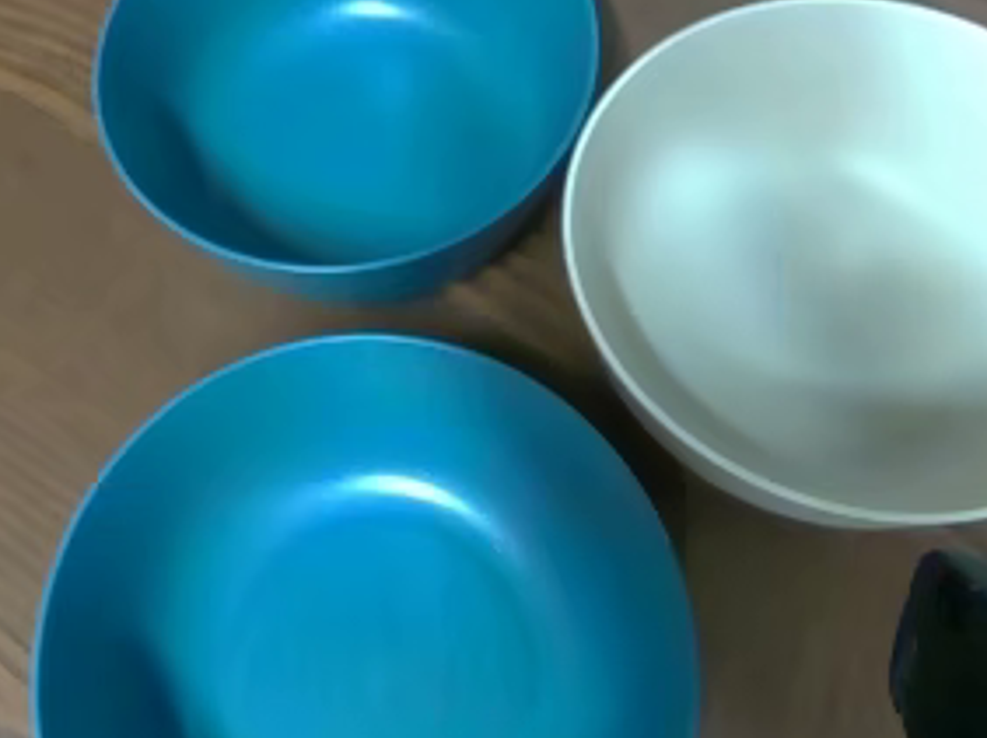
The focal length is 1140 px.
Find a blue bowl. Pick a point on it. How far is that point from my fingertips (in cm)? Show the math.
Where the fingertips would meet: pixel (320, 621), depth ≈ 9.5 cm
Blue bowl: pixel (365, 638), depth ≈ 34.1 cm
Forward = object depth - fingertip depth = 34.1 - 9.5 = 24.6 cm
Right of the fingertips ≈ 1.1 cm
Down from the fingertips ≈ 9.2 cm
Straight-line distance = √(forward² + right² + down²) = √(24.6² + 1.1² + 9.2²) = 26.3 cm
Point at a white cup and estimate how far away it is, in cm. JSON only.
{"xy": [876, 257], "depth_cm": 38.5}
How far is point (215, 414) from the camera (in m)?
0.331
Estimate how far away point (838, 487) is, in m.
0.339
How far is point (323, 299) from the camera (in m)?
0.389
